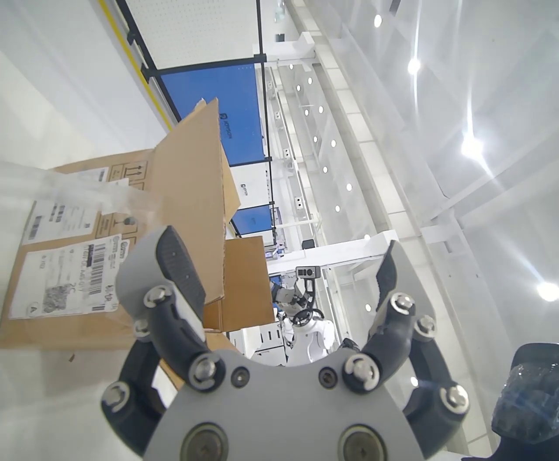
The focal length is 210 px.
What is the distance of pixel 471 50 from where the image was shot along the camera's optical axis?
291.5cm

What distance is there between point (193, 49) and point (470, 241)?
5091 mm

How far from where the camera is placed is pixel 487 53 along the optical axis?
2722 mm

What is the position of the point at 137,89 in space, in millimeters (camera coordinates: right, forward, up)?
(-1272, 1696, 1209)

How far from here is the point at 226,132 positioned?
2.668m

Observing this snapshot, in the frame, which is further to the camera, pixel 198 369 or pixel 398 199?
pixel 398 199

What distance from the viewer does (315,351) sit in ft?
1.776

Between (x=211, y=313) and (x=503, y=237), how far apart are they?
4.679m

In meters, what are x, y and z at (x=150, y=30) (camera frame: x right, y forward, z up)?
(-1.138, 1.603, 1.674)

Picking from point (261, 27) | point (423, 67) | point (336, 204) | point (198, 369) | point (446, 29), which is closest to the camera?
point (198, 369)

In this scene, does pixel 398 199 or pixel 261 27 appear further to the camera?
pixel 398 199

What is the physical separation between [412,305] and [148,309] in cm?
9.5

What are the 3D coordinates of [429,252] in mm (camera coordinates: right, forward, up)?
(3081, 4377, -470)

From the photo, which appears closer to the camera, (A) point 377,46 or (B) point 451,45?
(B) point 451,45

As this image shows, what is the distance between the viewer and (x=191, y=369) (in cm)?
5.8

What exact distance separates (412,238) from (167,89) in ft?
16.766

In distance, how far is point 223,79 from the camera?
2094 millimetres

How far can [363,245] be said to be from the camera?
5.327m

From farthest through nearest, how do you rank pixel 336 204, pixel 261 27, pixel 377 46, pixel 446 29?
pixel 336 204
pixel 377 46
pixel 446 29
pixel 261 27

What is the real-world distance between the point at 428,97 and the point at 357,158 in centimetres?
215.9

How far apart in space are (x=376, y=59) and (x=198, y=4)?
4883mm

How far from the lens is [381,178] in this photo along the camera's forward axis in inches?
199.64

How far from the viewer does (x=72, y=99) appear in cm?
102.1
